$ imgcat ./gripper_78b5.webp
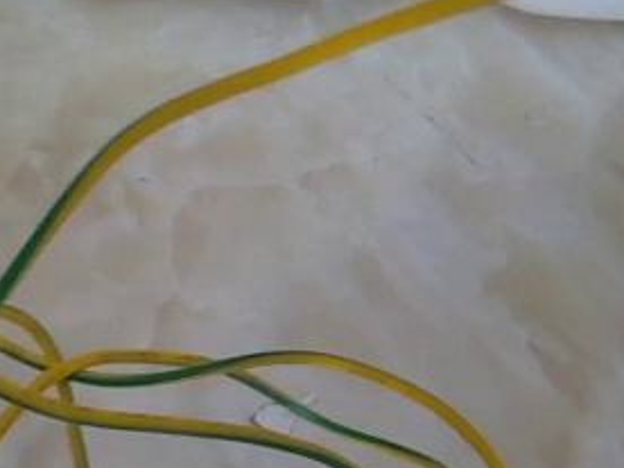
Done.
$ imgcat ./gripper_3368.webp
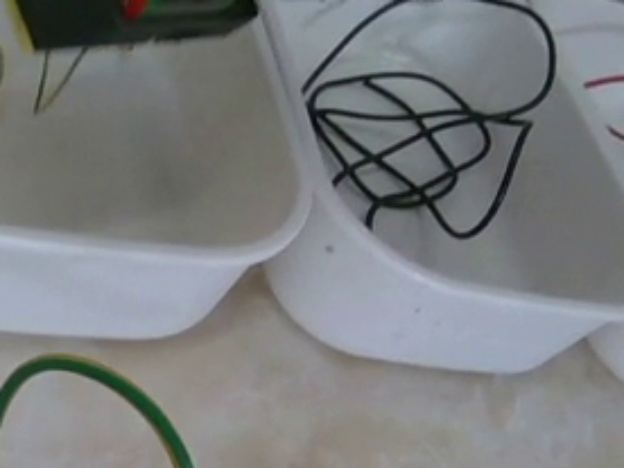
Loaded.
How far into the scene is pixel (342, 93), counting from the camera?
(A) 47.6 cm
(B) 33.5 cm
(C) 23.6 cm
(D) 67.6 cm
(A) 47.6 cm
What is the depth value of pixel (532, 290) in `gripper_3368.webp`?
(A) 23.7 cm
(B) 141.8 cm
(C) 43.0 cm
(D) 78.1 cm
(C) 43.0 cm
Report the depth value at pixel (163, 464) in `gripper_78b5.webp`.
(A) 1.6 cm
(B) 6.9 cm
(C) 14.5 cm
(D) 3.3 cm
(C) 14.5 cm
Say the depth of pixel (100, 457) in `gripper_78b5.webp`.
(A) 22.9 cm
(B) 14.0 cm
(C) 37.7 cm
(B) 14.0 cm
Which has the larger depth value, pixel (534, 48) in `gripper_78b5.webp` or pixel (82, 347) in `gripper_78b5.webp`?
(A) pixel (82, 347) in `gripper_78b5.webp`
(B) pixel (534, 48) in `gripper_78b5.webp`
(B) pixel (534, 48) in `gripper_78b5.webp`
